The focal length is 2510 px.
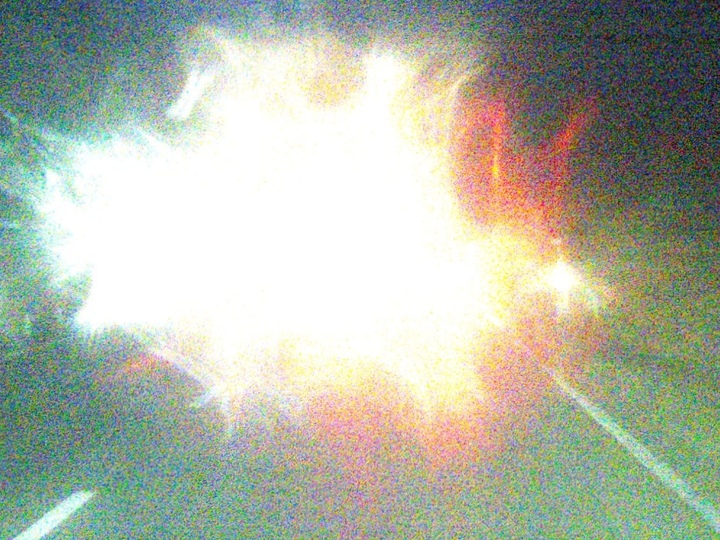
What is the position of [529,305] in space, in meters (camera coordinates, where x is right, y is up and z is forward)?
(2.35, -0.49, 34.67)

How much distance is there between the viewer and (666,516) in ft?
46.2

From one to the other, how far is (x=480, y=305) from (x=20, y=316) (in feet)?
26.4

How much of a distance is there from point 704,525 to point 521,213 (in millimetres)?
20934

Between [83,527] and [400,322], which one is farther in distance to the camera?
[400,322]

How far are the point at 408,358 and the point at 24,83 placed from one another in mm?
28649

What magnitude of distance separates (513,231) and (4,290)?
874 cm

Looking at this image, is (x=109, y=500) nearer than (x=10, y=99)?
Yes

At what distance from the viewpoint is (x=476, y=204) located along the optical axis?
114ft

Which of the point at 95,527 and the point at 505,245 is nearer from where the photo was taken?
the point at 95,527

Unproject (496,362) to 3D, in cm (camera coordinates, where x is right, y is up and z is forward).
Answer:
(189, -127, 3470)

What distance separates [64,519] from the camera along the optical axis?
13.7m

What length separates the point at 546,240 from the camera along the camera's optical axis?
3482 cm

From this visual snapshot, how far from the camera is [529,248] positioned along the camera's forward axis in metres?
34.8

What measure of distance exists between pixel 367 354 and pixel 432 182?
252 centimetres

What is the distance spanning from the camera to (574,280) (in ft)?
131

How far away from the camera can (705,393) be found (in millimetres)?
21921

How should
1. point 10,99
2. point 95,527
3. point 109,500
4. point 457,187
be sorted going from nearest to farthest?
1. point 95,527
2. point 109,500
3. point 457,187
4. point 10,99

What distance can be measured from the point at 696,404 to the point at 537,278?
14325 millimetres

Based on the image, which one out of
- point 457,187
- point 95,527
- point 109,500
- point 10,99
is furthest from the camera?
point 10,99

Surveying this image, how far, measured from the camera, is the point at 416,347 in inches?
1362

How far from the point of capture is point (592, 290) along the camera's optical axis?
39.7 metres

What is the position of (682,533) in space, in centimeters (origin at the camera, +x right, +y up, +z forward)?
(173, -141, 1346)
